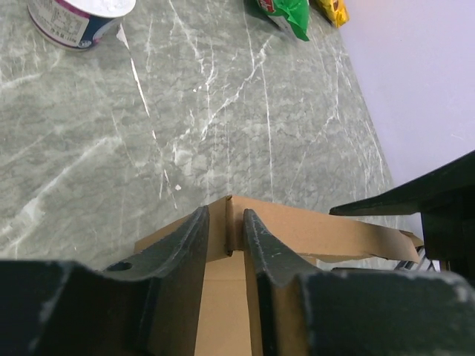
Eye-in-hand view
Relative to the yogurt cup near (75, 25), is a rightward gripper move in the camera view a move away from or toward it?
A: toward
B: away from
B
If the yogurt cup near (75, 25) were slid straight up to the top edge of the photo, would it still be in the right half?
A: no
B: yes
A
